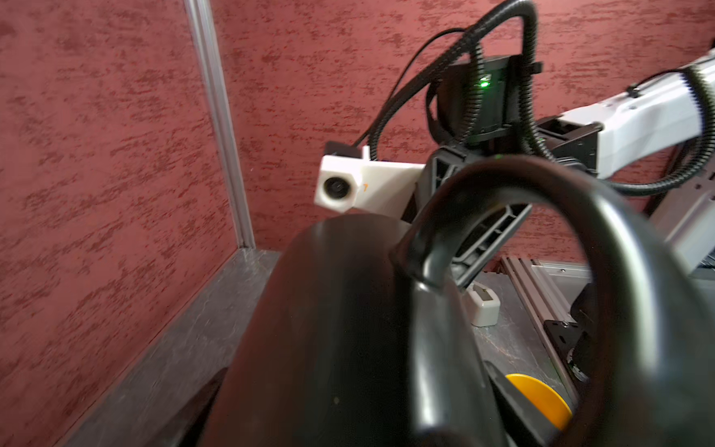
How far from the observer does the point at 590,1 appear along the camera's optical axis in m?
0.498

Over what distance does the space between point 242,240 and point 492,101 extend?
2.490 ft

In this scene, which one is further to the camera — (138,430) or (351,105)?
(351,105)

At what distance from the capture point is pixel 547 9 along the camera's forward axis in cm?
51.2

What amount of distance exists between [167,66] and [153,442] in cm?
65.4

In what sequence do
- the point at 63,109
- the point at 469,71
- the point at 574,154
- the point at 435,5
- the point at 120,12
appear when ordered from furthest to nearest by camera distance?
1. the point at 435,5
2. the point at 120,12
3. the point at 63,109
4. the point at 574,154
5. the point at 469,71

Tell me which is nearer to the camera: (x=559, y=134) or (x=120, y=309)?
(x=559, y=134)

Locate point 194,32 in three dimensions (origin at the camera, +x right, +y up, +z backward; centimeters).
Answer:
(-35.2, 38.6, -58.2)

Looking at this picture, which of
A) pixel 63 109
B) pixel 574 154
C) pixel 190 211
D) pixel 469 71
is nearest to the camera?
pixel 469 71

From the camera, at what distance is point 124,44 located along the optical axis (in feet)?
1.433

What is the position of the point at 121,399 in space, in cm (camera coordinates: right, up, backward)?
(-36.3, -25.3, -41.4)

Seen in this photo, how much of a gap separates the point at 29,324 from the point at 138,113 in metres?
0.327

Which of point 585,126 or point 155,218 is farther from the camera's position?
point 155,218

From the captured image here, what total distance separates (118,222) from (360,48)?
547 millimetres

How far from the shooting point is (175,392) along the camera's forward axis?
0.425m

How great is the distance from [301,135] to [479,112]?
1.735 ft

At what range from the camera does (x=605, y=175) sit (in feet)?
0.828

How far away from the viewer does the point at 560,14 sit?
51.2 centimetres

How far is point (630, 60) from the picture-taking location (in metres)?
0.526

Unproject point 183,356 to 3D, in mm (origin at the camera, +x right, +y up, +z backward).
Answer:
(-308, -221, -479)

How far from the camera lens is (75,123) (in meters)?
0.374

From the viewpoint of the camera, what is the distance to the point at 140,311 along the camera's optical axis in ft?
1.632

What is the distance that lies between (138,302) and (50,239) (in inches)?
6.99
